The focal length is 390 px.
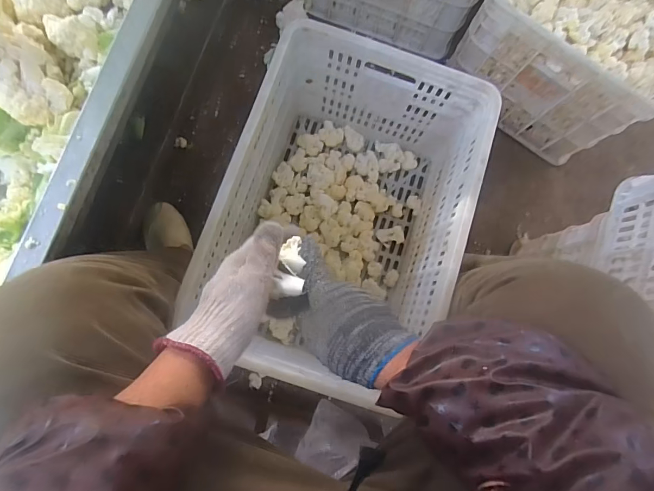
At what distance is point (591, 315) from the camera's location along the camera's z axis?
32.7 cm

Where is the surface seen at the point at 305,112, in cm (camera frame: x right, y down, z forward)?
(-4.5, -27.5, 81.1)

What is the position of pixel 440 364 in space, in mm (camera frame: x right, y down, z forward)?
(88, 93, 307)

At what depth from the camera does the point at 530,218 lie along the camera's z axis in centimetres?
85.8

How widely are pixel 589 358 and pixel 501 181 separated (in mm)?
628

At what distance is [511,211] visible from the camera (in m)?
0.86

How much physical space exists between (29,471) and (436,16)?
35.39 inches

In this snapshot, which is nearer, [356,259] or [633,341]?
[633,341]

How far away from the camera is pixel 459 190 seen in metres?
0.62

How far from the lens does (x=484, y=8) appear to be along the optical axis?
2.143ft

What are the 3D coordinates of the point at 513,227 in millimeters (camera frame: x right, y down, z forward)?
(406, -40, 859)

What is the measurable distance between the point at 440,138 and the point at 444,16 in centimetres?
23.9

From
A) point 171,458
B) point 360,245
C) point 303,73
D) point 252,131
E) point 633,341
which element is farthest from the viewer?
point 360,245

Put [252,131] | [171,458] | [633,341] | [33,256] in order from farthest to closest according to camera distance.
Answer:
[252,131]
[33,256]
[633,341]
[171,458]

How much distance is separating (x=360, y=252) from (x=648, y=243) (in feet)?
1.46

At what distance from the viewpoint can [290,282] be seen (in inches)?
14.86

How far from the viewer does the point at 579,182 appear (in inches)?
34.58

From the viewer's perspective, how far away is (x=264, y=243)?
370 mm

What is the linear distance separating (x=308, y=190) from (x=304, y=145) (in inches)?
3.64

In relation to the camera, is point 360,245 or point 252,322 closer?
point 252,322

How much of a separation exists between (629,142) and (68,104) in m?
1.13

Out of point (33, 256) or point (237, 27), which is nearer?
point (33, 256)

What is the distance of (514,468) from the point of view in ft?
0.86
